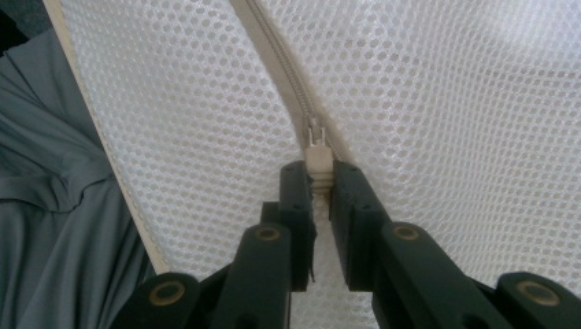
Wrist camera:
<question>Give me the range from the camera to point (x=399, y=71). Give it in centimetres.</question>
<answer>12.1</answer>
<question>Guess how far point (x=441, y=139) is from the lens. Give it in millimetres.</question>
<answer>133</answer>
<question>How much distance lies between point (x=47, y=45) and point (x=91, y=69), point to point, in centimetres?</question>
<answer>20.0</answer>
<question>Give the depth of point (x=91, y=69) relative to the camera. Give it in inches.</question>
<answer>4.4</answer>
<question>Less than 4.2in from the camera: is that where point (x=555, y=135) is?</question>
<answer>No</answer>
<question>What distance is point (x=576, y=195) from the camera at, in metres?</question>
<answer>0.133</answer>
